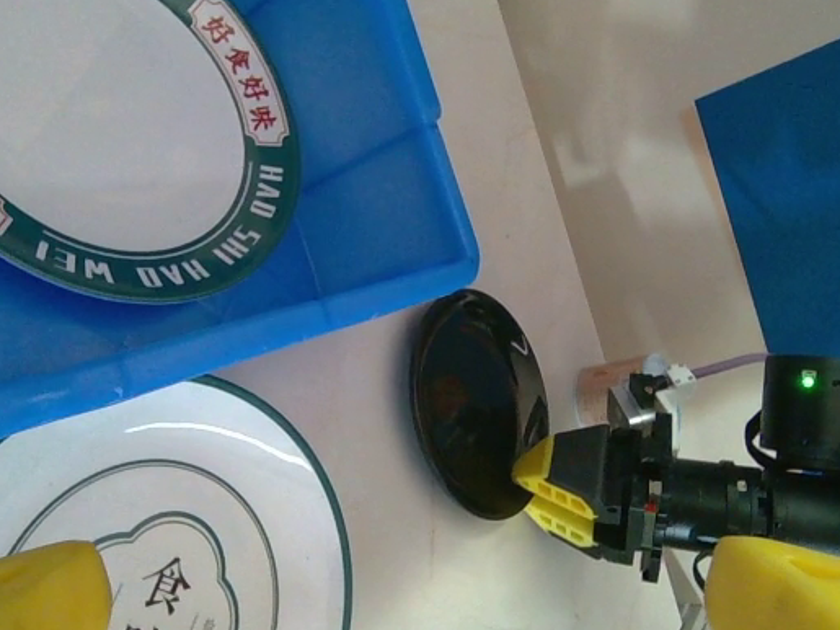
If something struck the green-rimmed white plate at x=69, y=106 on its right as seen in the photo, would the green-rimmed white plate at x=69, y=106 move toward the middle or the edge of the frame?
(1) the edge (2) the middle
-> (1)
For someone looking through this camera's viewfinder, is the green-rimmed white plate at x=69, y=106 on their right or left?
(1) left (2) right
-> (1)
